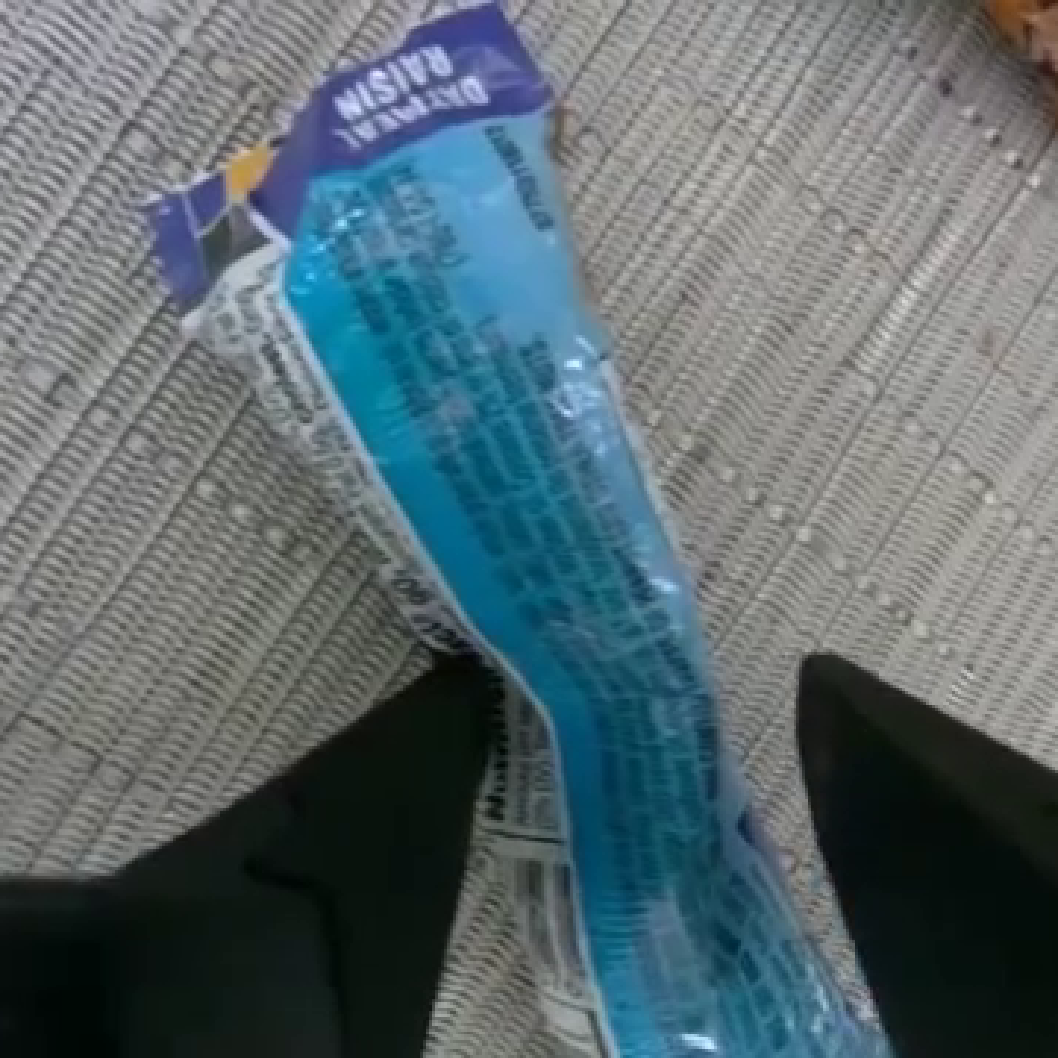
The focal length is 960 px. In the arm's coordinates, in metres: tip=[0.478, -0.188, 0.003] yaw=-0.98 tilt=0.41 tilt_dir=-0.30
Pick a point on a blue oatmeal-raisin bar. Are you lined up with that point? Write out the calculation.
Blue oatmeal-raisin bar: pixel (489, 589)
Where the gripper would land: (645, 705)
Error right in the picture ≈ -0.022 m
Error up in the picture ≈ 0.017 m
Picture right, in the arm's axes = (cos(yaw), sin(yaw)) = (cos(-0.98), sin(-0.98)) = (0.557, -0.830)
Picture up, in the arm's axes = (-sin(yaw), cos(yaw)) = (0.830, 0.557)
Move = error right × picture right + error up × picture up = -0.022 × (0.557, -0.830) + 0.017 × (0.830, 0.557) = (0.002, 0.028) m
Target = tip + move = (0.478, -0.188) + (0.002, 0.028) = (0.480, -0.160) m
Length of the move = √(0.002² + 0.028²) = 0.028 m
Lined up (within 0.02 m)? 0.028 ≥ 0.02, so no
